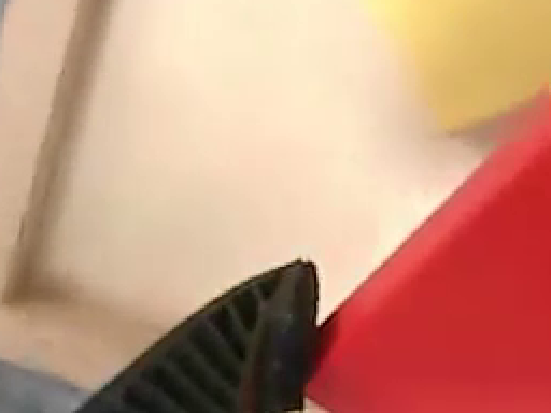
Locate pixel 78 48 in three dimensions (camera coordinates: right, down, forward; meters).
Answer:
(-0.028, -0.023, 0.148)

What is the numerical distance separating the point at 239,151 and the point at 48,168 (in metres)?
0.03

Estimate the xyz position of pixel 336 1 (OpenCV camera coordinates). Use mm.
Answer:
(9, -30, 142)

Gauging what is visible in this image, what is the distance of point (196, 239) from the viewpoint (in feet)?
0.53

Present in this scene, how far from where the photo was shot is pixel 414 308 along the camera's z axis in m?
0.11

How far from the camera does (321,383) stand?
0.12m

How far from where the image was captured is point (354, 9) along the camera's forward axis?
0.14 m

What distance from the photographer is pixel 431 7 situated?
0.429 feet

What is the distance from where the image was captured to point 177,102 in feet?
0.50

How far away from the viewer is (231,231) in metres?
0.16

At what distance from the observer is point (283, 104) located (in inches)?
5.90

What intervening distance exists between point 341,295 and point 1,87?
6.1cm

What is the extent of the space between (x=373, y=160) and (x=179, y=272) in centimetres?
3.8

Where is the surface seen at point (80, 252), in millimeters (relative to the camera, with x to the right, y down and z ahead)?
(-31, 7, 166)

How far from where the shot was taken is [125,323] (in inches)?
6.67
